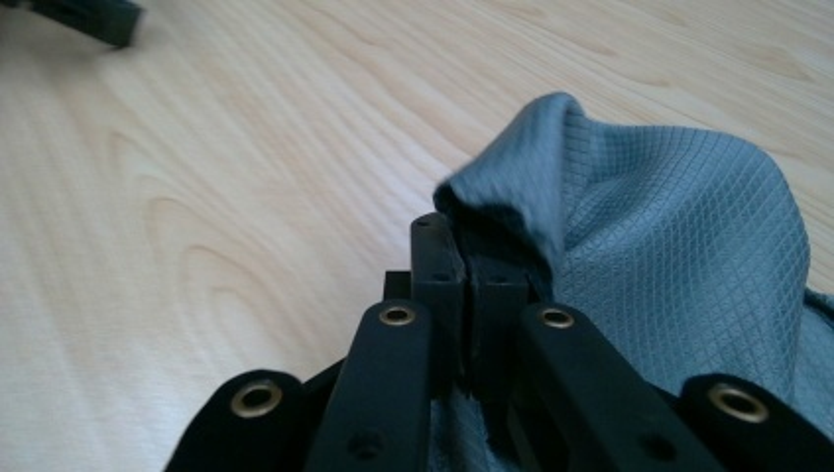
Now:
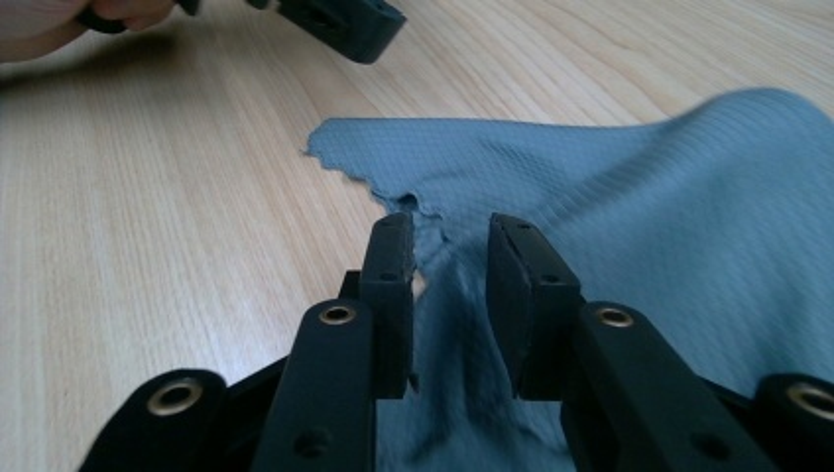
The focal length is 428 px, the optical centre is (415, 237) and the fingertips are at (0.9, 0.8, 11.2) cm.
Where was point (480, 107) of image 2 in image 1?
[234, 105]
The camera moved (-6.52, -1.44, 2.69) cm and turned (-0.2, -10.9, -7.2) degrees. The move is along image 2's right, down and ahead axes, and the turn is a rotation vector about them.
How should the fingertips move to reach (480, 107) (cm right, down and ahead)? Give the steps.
In image 1: (234, 105)
Lens distortion: small
With the camera's turn undone = (234, 105) rotated by (0.2, 10.9, 7.2) degrees = (340, 95)
Shift in x = 340 - 480 = -140 px
Pixels from centre = 340 - 415 = -75 px
Depth = (focal length * move right - pixels from centre * move ahead) / shift = (428 * (-6.52) - (-75) * 2.69) / (-140) = (-2790.56 - (-201.75)) / (-140) = -2588.81 / (-140) = 18.5 cm
Right of the camera = (x - centre x) * depth / focal length = (480 - 415) * 18.5 / 428 = 2.8 cm
Down from the camera = (y - centre y) * depth / focal length = (107 - 237) * 18.5 / 428 = -5.6 cm
From the fingertips = (right, down, depth) - fingertips = (2.8, -5.6, 18.5) - (0.9, 0.8, 11.2) = (1.9, -6.4, 7.3) cm
Between the fingers? no
